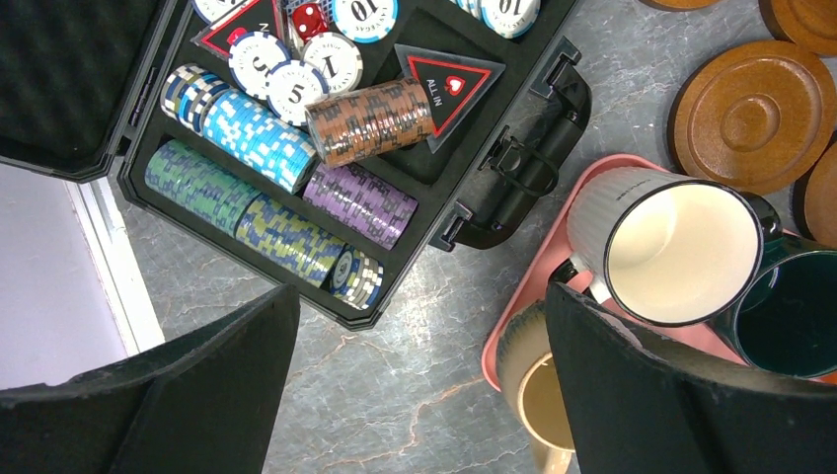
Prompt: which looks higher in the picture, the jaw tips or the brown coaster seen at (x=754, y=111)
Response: In the picture, the brown coaster seen at (x=754, y=111) appears higher than the jaw tips.

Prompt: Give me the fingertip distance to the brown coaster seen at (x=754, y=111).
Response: That's about 307 millimeters.

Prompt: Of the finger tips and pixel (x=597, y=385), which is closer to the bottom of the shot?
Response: Pixel (x=597, y=385) is nearer the bottom of the shot than the finger tips.

